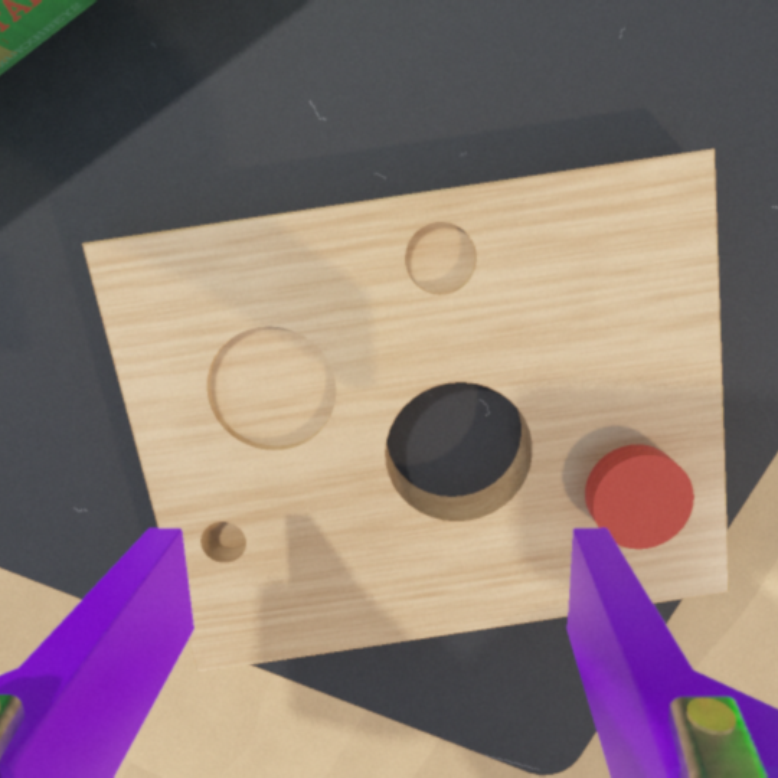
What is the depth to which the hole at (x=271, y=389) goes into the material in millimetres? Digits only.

3

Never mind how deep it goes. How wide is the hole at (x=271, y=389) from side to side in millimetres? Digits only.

29

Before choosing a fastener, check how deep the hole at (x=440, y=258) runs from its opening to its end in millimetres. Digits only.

4

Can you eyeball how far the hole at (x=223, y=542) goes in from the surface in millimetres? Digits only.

8

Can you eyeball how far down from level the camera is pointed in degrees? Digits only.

75

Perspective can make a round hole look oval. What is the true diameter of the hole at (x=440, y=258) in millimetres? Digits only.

16

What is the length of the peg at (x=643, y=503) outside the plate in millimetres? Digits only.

7

